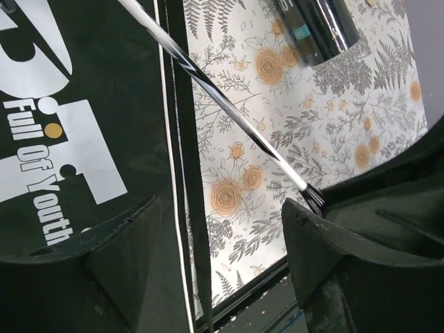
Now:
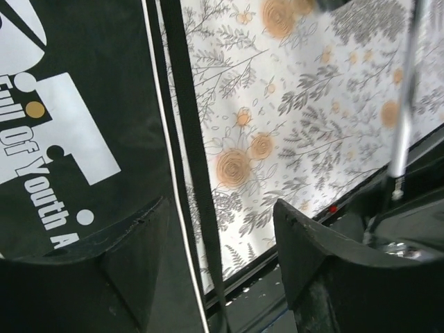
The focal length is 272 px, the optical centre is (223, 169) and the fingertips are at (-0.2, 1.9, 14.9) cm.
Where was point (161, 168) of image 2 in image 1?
[164, 192]
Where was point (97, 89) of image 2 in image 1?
[112, 116]
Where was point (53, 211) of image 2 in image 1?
[57, 228]
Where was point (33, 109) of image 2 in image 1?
[52, 130]
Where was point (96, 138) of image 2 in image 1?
[107, 160]
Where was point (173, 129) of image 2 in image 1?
[176, 156]
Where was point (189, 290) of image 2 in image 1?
[182, 314]
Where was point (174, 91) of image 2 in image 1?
[178, 123]
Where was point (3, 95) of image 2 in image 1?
[25, 115]
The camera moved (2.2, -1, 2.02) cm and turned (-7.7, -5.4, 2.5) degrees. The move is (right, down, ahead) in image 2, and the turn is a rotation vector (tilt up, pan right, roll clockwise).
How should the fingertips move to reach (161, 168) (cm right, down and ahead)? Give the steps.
Same point in image 1: (164, 192)
Lens distortion: small
With the camera's turn undone = (164, 192) rotated by (7.7, 5.4, -2.5) degrees = (191, 157)
Parallax in x = 191 - 161 = 30 px
Pixels from centre = 191 - 223 = -32 px
Depth = (focal length × move right - pixels from centre × move ahead) / parallax = (272 × 2.2 - (-32) × 2.02) / 30 = (598.4 - (-64.64)) / 30 = 663.04 / 30 = 22.1 cm
Right of the camera = (x - centre x) × depth / focal length = (161 - 223) × 22.1 / 272 = -5.0 cm
Down from the camera = (y - centre y) × depth / focal length = (168 - 169) × 22.1 / 272 = -0.1 cm
From the fingertips = (right, down, depth) - fingertips = (-5.0, -0.1, 22.1) - (-0.2, 1.9, 14.9) = (-4.8, -2.0, 7.2) cm
Would closing now pinch that exact spot? no
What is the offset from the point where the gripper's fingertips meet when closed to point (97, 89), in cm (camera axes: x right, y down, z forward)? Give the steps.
Same point in image 1: (112, 116)
Lens distortion: small
With the camera's turn undone = (112, 116) rotated by (7.7, 5.4, -2.5) degrees = (135, 84)
Parallax in x = 135 - 97 = 38 px
Pixels from centre = 135 - 223 = -88 px
Depth = (focal length × move right - pixels from centre × move ahead) / parallax = (272 × 2.2 - (-88) × 2.02) / 38 = (598.4 - (-177.76)) / 38 = 776.16 / 38 = 20.4 cm
Right of the camera = (x - centre x) × depth / focal length = (97 - 223) × 20.4 / 272 = -9.4 cm
Down from the camera = (y - centre y) × depth / focal length = (89 - 169) × 20.4 / 272 = -6.0 cm
From the fingertips = (right, down, depth) - fingertips = (-9.4, -6.0, 20.4) - (-0.2, 1.9, 14.9) = (-9.2, -7.9, 5.5) cm
Would closing now pinch that exact spot? no
